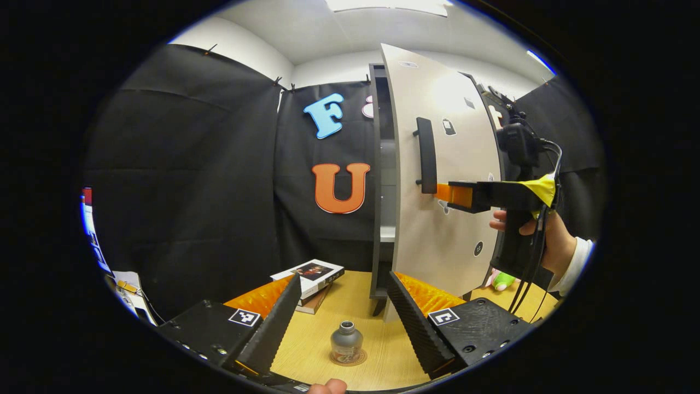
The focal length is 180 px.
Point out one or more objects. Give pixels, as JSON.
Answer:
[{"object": "bottle", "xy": [346, 341]}, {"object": "nearly shut cabinet door", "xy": [442, 177]}]

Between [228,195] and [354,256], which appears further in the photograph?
[354,256]

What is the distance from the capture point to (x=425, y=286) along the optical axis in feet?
0.374

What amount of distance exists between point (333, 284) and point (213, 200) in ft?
2.295

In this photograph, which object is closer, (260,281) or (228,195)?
(228,195)

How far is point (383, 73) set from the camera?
1.396 feet

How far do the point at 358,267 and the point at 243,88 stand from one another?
50.18 inches

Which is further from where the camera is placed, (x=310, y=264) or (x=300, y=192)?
(x=300, y=192)

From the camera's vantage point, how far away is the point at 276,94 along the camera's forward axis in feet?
2.852

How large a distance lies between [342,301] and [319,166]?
2.444 feet

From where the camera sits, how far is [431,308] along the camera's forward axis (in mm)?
81

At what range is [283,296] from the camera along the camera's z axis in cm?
10.2

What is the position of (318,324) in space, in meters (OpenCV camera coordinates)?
(-0.097, 0.451, 0.413)

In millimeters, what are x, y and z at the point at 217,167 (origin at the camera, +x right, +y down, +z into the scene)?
(-601, -161, 625)

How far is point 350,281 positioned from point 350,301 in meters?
0.169

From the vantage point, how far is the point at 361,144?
897 mm

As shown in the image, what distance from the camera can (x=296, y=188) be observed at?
0.920 m

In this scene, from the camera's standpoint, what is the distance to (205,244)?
1.910 ft
